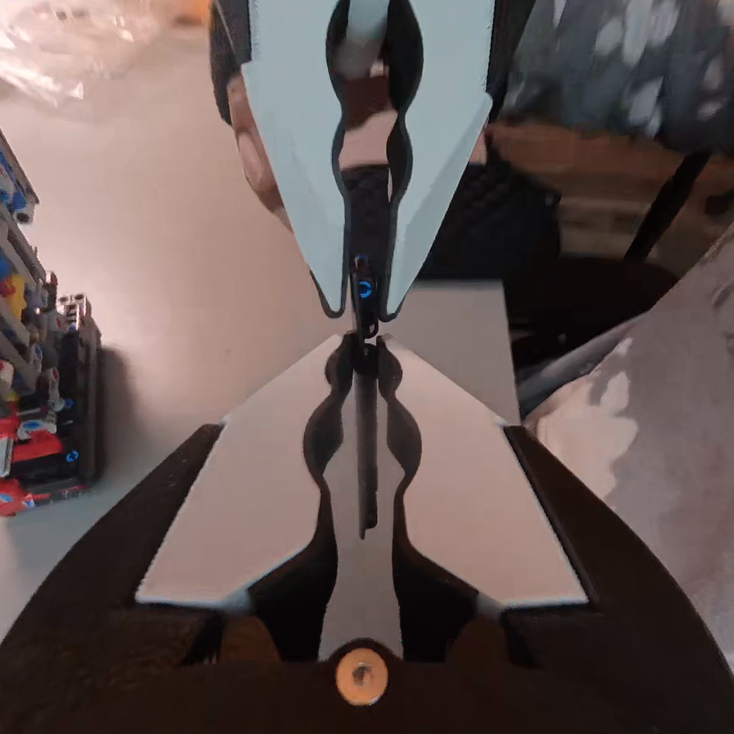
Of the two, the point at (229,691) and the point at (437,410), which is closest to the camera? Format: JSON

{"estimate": "point at (229,691)"}

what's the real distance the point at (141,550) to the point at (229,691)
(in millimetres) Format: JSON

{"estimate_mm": 29}

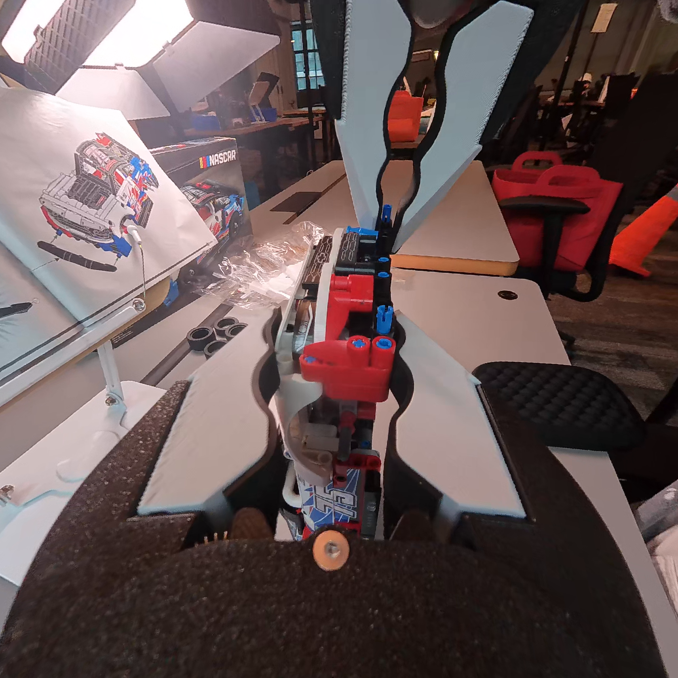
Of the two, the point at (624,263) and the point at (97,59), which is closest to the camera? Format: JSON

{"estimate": "point at (97,59)"}

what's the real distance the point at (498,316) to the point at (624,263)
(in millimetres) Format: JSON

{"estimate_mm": 2181}

